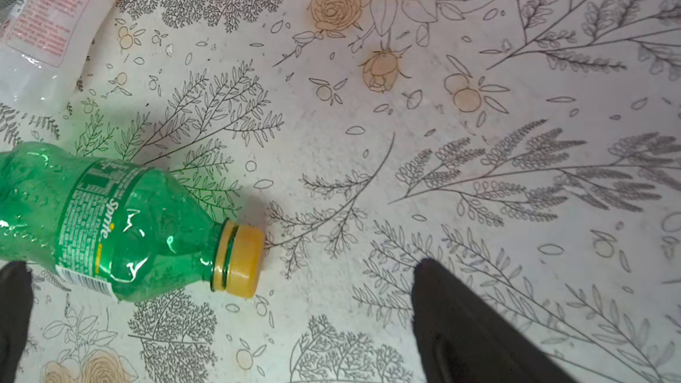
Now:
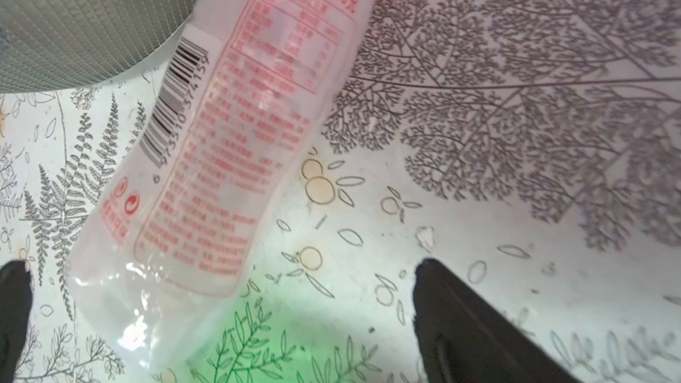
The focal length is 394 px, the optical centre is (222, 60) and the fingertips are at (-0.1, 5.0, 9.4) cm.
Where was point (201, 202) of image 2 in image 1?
[39, 17]
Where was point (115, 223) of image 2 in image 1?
out of view
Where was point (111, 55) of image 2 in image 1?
out of view
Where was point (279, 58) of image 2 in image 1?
out of view
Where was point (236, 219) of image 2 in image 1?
[57, 27]
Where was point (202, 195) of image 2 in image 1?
[40, 14]
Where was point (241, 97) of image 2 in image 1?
out of view
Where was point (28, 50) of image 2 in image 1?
out of view
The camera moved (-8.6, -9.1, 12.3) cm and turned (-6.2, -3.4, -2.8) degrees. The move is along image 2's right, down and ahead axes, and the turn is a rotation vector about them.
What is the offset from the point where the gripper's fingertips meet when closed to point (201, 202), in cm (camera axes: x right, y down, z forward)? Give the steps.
Match in image 1: (39, 17)
Lens distortion: small
With the camera's turn undone = (39, 17) rotated by (6.2, 3.4, 2.8) degrees = (67, -34)
Disparity in y = -34 - 202 = -236 px
Pixels from centre = -34 - 60 = -94 px
Depth = (focal length × move down - pixels from centre × move ahead) / disparity = (394 × (-9.1) - (-94) × 12.3) / (-236) = (-3585.4 - (-1156.2)) / (-236) = -2429.2 / (-236) = 10.3 cm
Right of the camera ≈ -0.6 cm
Down from the camera ≈ 3.5 cm
From the fingertips = (right, down, depth) - fingertips = (-0.6, 3.5, 10.3) - (-0.1, 5.0, 9.4) = (-0.5, -1.5, 0.9) cm
Between the fingers? maybe
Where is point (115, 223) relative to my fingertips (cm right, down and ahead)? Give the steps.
Match in image 1: out of view, so can't triangulate
Depth ≈ 11.9 cm
Right of the camera ≈ -3.2 cm
Down from the camera ≈ 4.6 cm
From the fingertips = (right, down, depth) - fingertips = (-3.2, 4.6, 11.9) - (-0.1, 5.0, 9.4) = (-3.1, -0.4, 2.5) cm
Between the fingers? no
